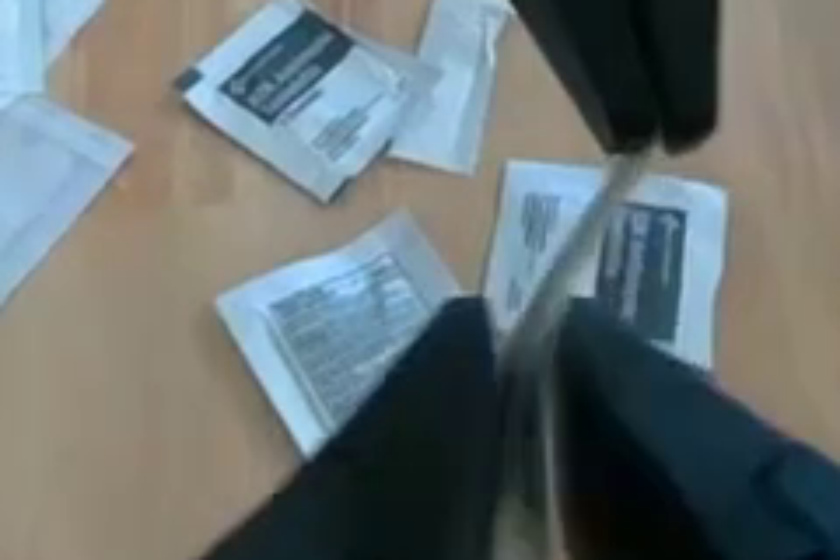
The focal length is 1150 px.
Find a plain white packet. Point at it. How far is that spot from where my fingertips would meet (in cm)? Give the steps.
Where the fingertips would meet: at (545, 357), depth ≈ 10.9 cm
Plain white packet: at (327, 313), depth ≈ 26.9 cm
Ahead = object depth - fingertip depth = 26.9 - 10.9 = 16.0 cm
Right of the fingertips ≈ -3.6 cm
Down from the fingertips ≈ 1.7 cm
Straight-line distance = √(ahead² + right² + down²) = √(16.0² + (-3.6)² + 1.7²) = 16.5 cm
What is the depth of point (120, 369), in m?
0.26
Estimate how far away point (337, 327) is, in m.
0.27
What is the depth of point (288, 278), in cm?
27.4
